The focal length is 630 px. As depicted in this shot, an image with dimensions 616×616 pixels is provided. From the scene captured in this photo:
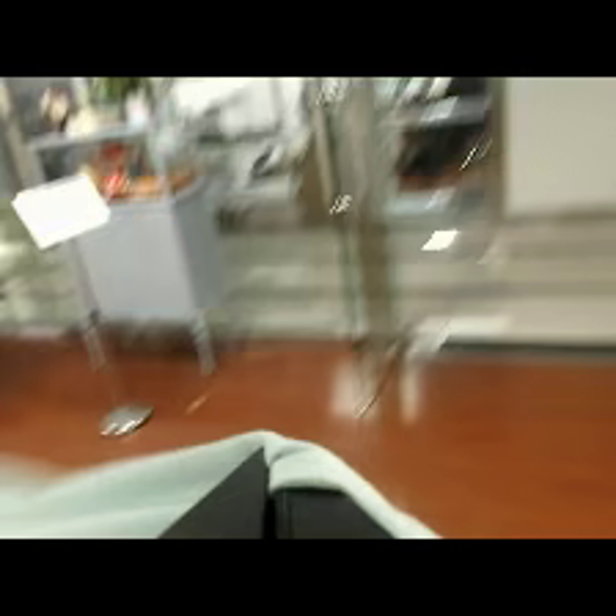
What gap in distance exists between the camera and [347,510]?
146 millimetres

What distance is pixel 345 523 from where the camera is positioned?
0.138m

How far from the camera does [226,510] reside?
14.4cm
